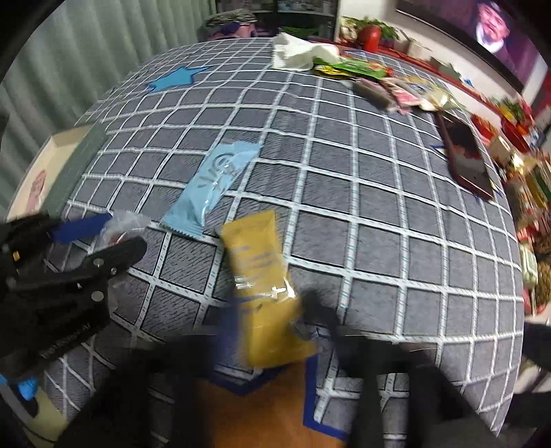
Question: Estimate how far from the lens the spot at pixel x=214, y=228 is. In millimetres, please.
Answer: 139 mm

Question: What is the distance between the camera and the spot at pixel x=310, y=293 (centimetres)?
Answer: 12.2 cm

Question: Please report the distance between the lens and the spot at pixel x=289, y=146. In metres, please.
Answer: 0.170 m

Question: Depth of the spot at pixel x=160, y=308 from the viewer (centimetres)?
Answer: 11.6 cm

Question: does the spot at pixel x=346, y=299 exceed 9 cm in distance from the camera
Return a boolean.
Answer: true

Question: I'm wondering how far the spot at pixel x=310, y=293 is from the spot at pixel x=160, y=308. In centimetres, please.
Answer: 9.6 cm

